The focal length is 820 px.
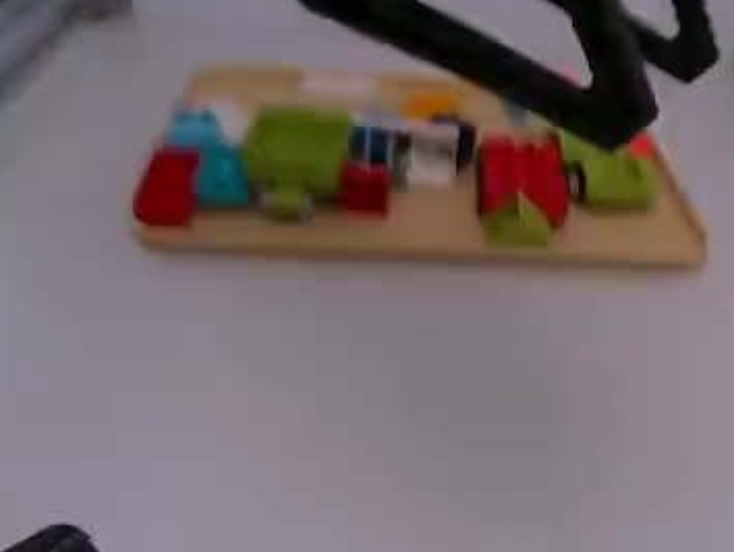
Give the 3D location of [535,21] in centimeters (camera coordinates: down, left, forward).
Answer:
(-26.1, -17.3, 81.7)

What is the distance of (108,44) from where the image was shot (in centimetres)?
77.8

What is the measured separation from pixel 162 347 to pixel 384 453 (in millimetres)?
136

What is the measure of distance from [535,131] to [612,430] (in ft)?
1.038

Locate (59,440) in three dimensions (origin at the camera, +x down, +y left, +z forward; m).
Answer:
(0.075, 0.137, 0.390)

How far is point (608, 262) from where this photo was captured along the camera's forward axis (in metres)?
0.514

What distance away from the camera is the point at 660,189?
0.596 meters

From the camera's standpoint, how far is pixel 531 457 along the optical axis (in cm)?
38.5

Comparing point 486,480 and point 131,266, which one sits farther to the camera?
point 131,266

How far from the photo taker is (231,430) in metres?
0.397

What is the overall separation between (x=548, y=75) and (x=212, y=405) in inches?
11.18

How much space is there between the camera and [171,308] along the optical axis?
470 mm

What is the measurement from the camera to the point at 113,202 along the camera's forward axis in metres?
0.556

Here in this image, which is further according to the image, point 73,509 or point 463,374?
point 463,374

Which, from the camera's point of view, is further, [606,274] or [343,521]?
[606,274]

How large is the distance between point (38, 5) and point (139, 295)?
1.289 feet

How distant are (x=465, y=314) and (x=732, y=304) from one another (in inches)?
6.86

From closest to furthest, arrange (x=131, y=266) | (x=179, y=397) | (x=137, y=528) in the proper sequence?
(x=137, y=528) < (x=179, y=397) < (x=131, y=266)

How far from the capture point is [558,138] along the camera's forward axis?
0.601 metres

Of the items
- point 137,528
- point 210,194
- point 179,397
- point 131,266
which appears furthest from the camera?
point 210,194

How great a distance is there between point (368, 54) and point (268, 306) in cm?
40.1

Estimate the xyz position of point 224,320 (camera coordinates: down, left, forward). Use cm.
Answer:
(2.4, 7.6, 46.3)

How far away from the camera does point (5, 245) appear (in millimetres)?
512
